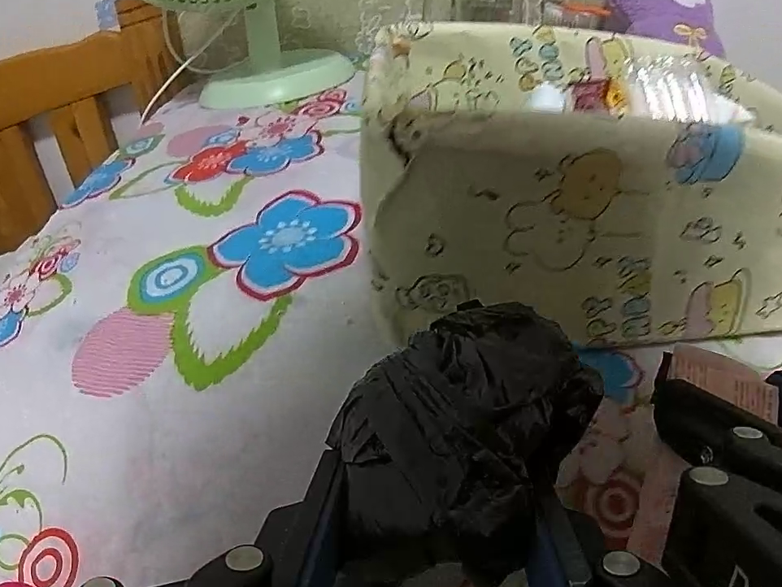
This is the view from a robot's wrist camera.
| the black plastic bag physical width | 2.0 inches |
| Distance (the black plastic bag at column 452, row 434, the pale green cartoon-print box at column 632, row 232) | 3.7 inches |
